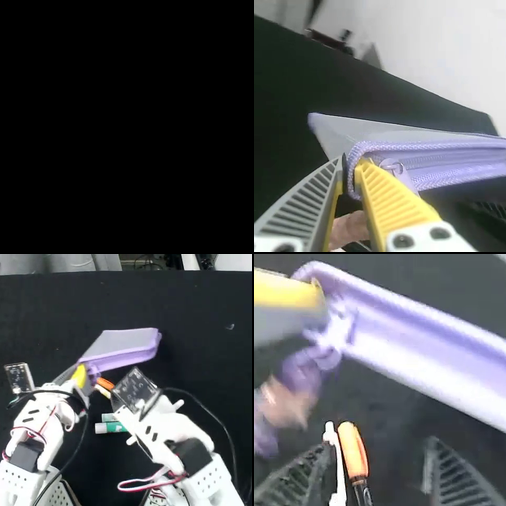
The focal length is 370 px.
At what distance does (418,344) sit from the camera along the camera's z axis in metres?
0.14

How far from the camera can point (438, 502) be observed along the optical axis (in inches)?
3.71

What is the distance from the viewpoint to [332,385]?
28.8 cm

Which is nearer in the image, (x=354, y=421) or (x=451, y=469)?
(x=451, y=469)

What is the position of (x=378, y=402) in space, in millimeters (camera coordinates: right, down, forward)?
(-1, 18, 290)

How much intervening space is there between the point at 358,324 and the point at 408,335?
2.0cm

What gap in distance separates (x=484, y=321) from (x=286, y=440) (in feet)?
0.71

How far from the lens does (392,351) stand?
0.14 m

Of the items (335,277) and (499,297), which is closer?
(335,277)

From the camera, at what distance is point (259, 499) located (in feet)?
0.31

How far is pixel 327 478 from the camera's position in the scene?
0.375 ft

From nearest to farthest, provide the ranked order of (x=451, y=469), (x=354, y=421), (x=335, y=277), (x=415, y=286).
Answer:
(x=451, y=469)
(x=335, y=277)
(x=354, y=421)
(x=415, y=286)

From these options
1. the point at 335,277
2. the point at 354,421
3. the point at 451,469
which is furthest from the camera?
the point at 354,421

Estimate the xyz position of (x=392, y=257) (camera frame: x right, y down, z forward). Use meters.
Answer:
(0.012, -0.123, 0.376)

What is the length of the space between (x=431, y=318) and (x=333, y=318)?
0.04 metres

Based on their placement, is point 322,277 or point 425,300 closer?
point 322,277

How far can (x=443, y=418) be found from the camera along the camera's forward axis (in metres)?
0.30

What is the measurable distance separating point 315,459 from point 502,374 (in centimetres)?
7.7

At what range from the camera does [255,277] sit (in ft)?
0.34

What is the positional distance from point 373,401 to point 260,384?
0.09 meters

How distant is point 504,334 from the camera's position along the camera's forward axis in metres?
0.36

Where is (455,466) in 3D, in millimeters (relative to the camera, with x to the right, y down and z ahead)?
(23, 26, 110)

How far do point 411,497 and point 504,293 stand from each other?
23.7 centimetres
